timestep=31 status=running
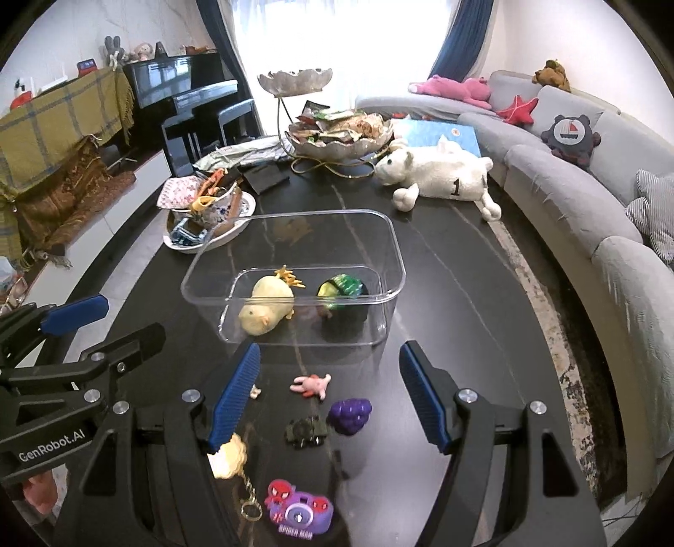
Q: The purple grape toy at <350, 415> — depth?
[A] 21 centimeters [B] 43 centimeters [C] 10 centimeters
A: A
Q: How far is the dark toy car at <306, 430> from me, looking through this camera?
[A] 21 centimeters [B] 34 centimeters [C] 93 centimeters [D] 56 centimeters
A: A
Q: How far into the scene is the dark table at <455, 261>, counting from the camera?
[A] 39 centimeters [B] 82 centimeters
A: A
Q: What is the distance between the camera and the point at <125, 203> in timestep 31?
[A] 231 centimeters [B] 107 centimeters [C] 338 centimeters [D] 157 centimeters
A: B
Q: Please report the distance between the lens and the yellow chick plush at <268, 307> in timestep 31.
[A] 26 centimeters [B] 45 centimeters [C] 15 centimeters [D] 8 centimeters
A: A
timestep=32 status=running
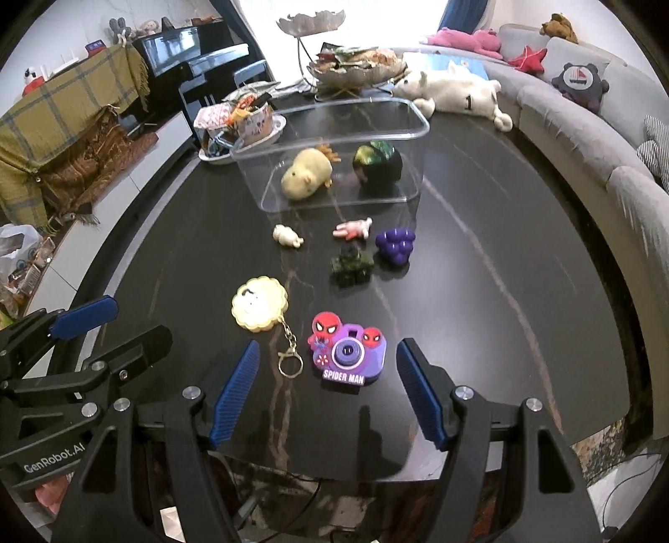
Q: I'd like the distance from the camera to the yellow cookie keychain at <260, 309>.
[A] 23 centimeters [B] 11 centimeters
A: A
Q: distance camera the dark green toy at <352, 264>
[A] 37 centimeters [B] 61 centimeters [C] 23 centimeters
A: C
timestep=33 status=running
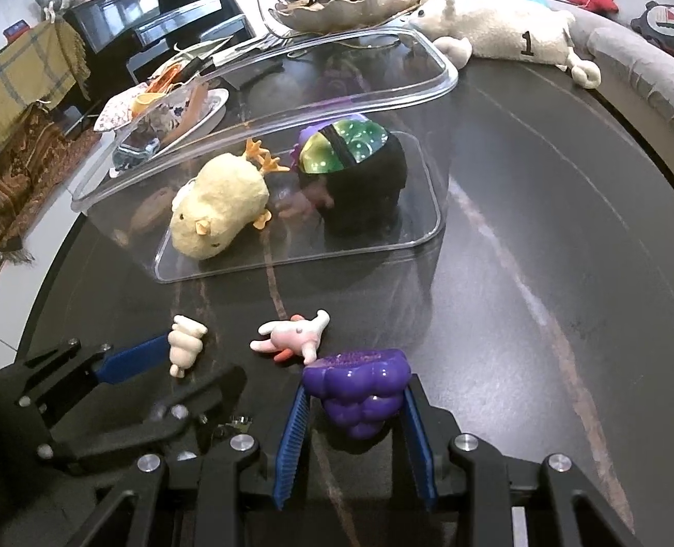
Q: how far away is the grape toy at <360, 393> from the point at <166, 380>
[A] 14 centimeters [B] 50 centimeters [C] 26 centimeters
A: A
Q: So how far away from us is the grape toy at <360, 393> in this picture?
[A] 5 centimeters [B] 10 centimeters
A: B
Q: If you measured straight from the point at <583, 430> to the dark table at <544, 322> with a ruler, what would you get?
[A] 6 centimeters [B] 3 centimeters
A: A
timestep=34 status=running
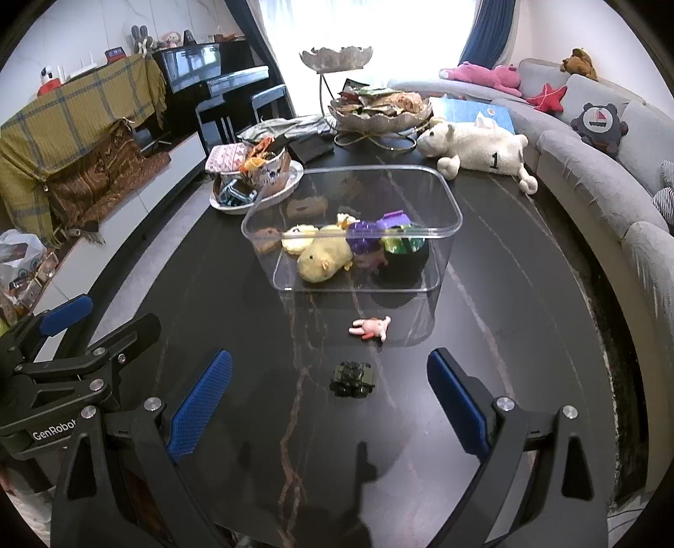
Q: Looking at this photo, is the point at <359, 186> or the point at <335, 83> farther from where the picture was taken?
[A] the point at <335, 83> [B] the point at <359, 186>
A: A
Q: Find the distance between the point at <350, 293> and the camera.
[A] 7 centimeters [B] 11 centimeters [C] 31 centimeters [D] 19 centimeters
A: C
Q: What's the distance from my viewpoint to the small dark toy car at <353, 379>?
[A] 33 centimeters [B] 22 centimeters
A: B
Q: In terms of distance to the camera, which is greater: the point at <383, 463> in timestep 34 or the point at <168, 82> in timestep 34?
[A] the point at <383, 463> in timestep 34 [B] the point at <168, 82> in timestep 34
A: B
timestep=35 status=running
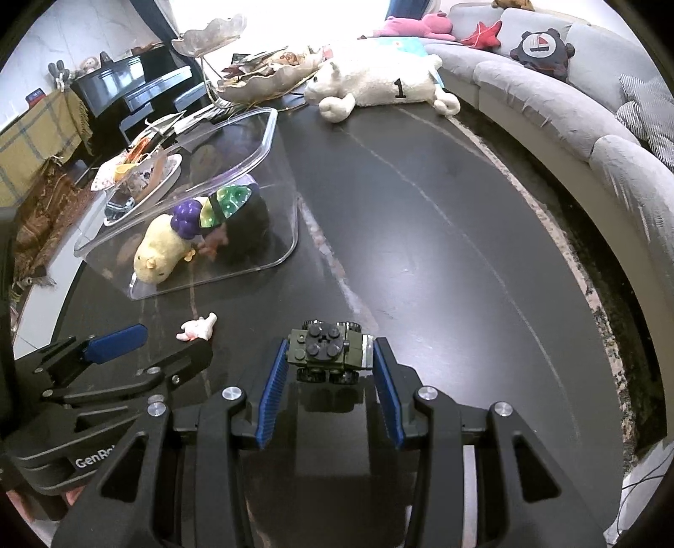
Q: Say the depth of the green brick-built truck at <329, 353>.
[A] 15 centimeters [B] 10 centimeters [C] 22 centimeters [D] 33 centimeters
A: B
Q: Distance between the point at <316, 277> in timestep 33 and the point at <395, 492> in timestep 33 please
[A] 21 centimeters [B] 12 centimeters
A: B
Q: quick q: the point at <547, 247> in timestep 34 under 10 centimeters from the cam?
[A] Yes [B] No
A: B
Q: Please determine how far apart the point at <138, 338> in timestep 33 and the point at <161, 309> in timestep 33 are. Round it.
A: 3 centimeters
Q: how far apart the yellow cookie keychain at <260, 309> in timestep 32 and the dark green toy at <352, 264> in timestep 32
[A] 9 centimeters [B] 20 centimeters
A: A
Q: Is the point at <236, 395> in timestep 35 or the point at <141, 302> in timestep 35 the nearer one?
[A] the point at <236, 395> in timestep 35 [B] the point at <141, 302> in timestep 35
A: A
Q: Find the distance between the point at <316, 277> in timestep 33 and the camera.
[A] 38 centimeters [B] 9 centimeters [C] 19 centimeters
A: C
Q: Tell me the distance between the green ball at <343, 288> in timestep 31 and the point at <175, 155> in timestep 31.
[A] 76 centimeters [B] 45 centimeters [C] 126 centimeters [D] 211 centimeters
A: D
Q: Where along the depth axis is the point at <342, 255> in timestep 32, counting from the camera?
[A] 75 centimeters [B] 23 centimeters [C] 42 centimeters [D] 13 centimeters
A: B
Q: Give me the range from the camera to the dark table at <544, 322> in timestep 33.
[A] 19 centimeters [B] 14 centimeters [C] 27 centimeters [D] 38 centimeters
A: B
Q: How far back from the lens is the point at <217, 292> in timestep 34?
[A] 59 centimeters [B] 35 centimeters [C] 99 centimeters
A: B
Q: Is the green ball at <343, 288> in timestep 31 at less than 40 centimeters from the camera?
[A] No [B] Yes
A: B
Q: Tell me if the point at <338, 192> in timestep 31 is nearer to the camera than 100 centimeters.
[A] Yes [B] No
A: A
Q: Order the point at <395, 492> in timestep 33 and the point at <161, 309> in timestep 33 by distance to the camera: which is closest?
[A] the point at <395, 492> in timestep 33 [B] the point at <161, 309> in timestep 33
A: A
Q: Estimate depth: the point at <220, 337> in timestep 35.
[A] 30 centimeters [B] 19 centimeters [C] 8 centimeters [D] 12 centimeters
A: B
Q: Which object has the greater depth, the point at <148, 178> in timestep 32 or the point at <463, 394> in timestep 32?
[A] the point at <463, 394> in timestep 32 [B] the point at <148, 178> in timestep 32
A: B
